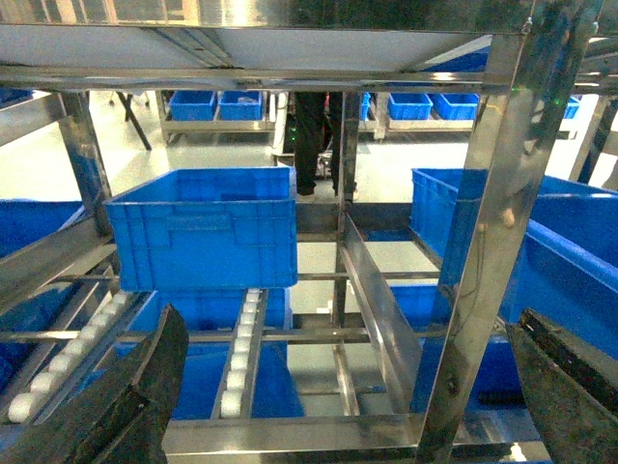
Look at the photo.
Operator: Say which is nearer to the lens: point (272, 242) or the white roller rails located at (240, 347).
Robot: white roller rails located at (240, 347)
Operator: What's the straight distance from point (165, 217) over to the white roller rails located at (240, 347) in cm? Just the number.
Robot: 25.2
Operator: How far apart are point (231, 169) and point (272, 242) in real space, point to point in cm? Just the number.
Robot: 46.0
